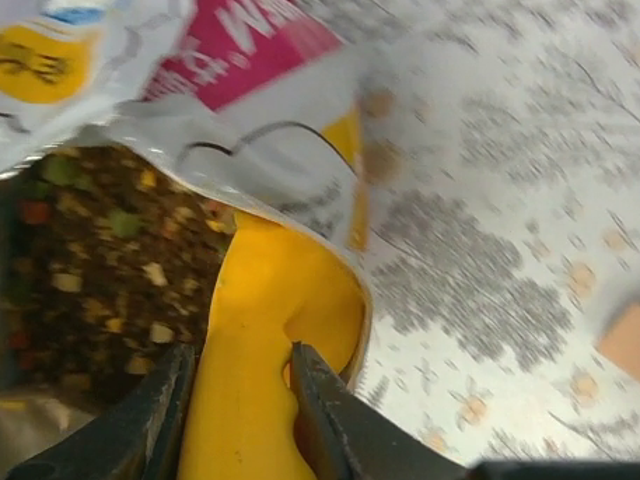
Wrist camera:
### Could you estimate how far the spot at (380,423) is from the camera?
9.4 cm

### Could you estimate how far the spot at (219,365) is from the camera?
12.7 cm

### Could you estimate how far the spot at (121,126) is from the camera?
14.7 cm

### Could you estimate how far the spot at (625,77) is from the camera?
34.5 cm

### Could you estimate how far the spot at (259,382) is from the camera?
12.0 cm

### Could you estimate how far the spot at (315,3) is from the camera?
44.3 cm

